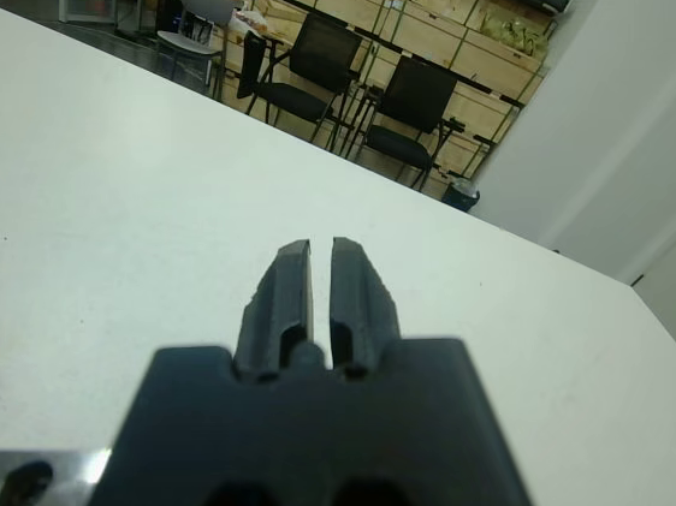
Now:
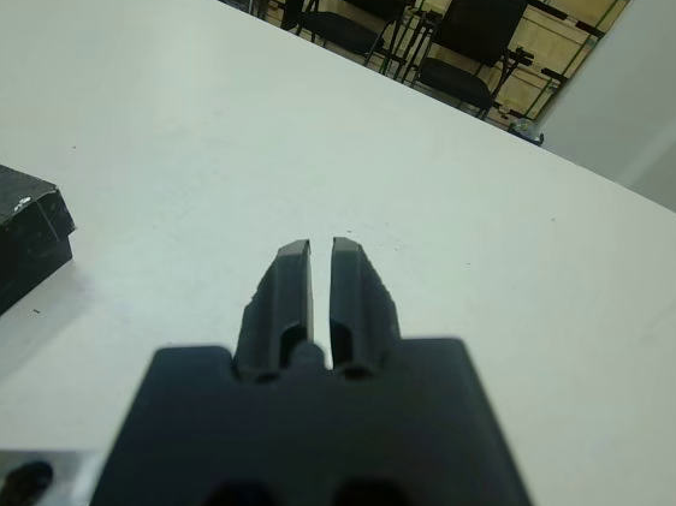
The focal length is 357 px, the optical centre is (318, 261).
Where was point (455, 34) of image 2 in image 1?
[396, 105]
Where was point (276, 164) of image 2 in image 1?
[218, 244]
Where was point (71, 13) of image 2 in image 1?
[17, 95]
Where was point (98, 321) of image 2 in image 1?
[14, 434]
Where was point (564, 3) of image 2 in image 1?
[488, 79]
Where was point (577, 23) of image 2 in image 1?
[501, 96]
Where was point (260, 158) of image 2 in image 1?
[203, 238]
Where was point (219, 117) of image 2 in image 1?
[163, 198]
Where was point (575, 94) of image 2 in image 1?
[504, 157]
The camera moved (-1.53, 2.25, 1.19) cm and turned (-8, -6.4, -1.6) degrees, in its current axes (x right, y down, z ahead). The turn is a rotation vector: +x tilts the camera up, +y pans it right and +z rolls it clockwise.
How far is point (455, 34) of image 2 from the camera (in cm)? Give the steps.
In image 1: (396, 105)
Lens distortion: small
Corrected for the turn = (396, 105) rotated by (8, 6.4, 1.6) degrees = (453, 38)
Parallax in y = 38 - 34 = 4 px, too small to triangulate
Depth: about 215.2 cm
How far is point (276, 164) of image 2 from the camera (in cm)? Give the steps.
In image 1: (218, 244)
Lens distortion: small
Corrected for the turn = (218, 244) rotated by (8, 6.4, 1.6) degrees = (260, 192)
Parallax in y = 192 - 164 = 28 px
Pixels from centre = 192 - 261 = -69 px
Depth = (focal length * move down - pixels from centre * move ahead) / parallax = (357 * 2.25 - (-69) * 1.19) / 28 = (803.25 - (-82.11)) / 28 = 885.36 / 28 = 31.6 cm
